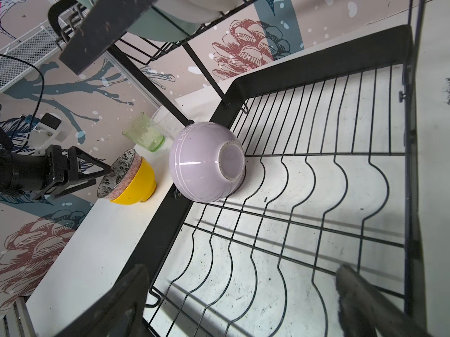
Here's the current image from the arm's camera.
Prompt: Do the jaws appear to the right of the yellow bowl near (137, 183)? Answer in JSON.
Response: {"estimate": true}

Prompt: Toward the lilac bowl near (204, 163), how far does the yellow bowl near (137, 183) need to go in each camera direction: left/right, up/down, forward/back? I need it in centimeters. Use signs: + is right and down and forward. Answer in JSON.
Response: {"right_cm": 16.9, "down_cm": -3.7, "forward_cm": -15.5}

